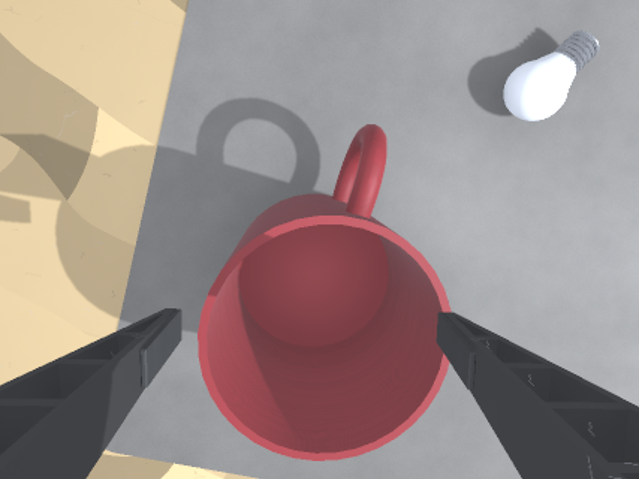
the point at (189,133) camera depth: 0.231 meters.
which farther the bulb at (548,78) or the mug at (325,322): The mug.
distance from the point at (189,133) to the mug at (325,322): 0.127 meters.
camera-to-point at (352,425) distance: 0.176 meters.
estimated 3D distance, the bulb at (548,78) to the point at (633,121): 0.079 meters.
